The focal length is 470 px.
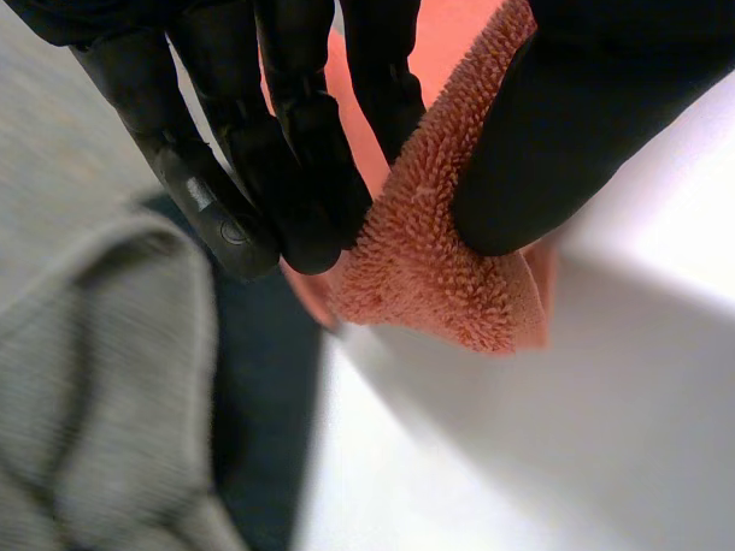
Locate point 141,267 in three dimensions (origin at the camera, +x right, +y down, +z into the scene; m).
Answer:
(-0.120, -0.004, 0.249)

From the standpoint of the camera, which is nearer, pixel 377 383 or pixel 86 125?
pixel 377 383

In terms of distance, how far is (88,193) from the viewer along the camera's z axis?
0.526 m

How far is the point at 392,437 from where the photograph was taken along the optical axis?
0.636 feet

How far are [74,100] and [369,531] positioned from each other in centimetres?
52.0

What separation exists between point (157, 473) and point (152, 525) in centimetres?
2.0

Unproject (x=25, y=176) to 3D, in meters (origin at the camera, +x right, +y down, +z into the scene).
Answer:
(-0.362, -0.106, 0.495)

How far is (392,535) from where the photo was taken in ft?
0.566

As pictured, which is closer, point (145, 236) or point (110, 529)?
point (110, 529)

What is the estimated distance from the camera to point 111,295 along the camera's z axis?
0.240m

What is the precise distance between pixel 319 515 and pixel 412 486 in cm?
4.4

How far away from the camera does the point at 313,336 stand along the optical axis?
0.241 m

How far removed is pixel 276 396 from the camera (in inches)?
9.17

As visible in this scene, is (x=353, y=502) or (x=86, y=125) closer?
(x=353, y=502)

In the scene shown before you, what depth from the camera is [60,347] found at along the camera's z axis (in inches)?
8.71

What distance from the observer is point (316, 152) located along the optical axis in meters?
0.129

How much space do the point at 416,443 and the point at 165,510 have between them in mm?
108

